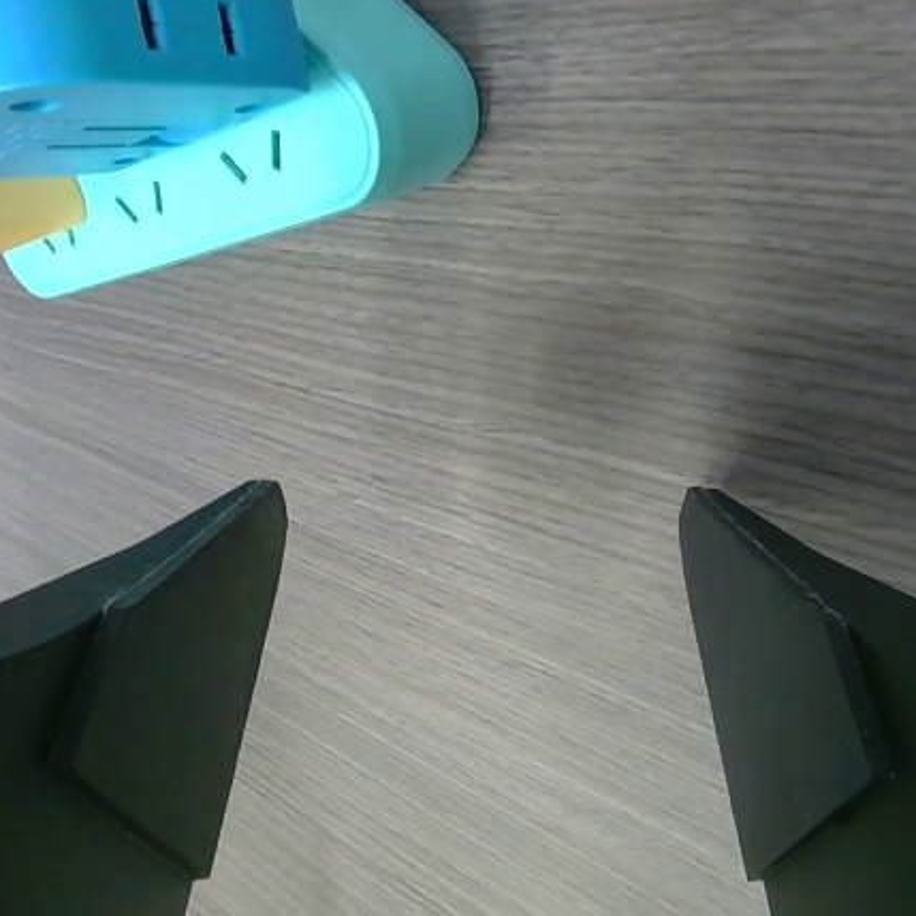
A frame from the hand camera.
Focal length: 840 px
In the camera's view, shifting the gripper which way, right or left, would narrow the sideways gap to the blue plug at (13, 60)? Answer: left
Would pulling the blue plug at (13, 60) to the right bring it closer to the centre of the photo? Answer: yes
